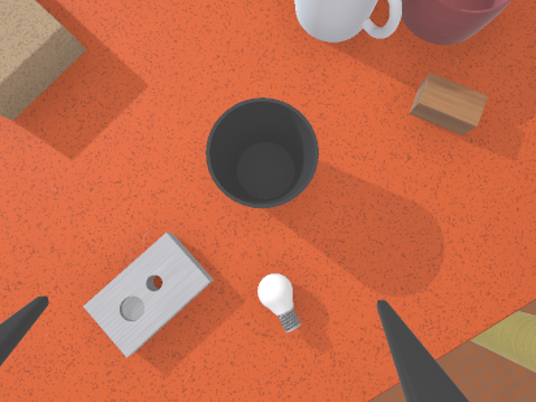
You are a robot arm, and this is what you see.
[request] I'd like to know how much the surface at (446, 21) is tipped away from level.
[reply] 88°
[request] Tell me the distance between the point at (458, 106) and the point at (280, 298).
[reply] 240 mm
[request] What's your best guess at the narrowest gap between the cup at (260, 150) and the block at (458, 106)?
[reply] 116 mm
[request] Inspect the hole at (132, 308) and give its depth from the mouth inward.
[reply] 6 mm
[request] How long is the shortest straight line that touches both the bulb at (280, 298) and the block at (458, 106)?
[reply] 201 mm
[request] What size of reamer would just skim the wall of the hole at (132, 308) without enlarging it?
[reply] 22 mm
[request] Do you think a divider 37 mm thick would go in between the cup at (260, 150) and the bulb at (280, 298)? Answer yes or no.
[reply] yes
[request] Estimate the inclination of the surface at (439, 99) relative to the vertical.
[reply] 90°
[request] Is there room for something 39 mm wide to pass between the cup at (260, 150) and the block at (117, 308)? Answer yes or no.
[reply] yes
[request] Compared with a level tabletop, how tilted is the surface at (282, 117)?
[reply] 80°
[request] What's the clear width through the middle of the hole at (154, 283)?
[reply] 15 mm
